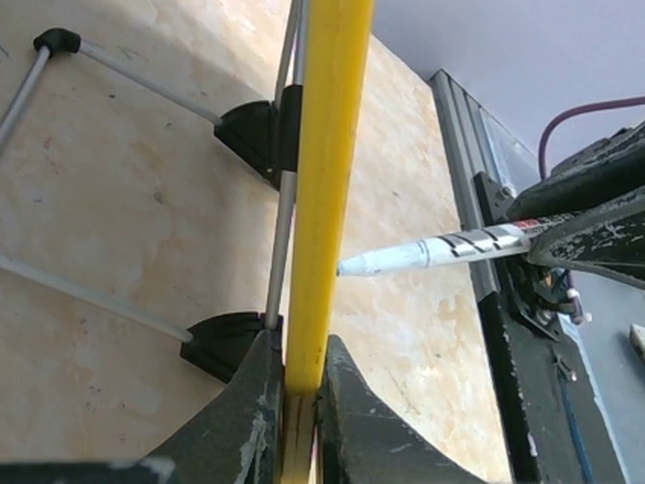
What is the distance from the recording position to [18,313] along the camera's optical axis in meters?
0.224

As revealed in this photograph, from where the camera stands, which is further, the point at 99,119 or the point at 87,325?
the point at 99,119

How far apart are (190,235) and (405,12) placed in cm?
56.7

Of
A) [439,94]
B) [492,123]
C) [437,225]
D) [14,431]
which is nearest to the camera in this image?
[14,431]

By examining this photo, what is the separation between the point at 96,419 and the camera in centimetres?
22.2

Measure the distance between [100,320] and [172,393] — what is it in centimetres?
3.9

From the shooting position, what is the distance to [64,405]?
21.6 cm

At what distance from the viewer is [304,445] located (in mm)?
119

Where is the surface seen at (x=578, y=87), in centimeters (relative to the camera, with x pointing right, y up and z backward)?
(32.4, 19.6, -84.7)

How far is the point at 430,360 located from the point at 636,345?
0.407 meters

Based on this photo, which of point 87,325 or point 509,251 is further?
point 87,325

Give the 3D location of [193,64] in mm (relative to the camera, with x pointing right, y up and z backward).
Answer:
(-82, 112, -415)

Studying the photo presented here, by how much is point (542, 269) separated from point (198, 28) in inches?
14.12

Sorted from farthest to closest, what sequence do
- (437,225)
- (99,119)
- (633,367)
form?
1. (633,367)
2. (437,225)
3. (99,119)

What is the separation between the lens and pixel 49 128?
0.288 metres

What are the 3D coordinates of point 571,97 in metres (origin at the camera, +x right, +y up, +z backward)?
(0.318, 0.185, -0.856)

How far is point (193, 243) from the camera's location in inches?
12.33

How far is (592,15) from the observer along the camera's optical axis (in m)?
0.785

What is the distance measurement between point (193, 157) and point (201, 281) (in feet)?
0.279

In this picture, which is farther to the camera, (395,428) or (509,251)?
(509,251)

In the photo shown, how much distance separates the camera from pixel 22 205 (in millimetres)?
252

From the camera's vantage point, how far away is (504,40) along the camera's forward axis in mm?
808

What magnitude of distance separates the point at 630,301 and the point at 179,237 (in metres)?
0.689
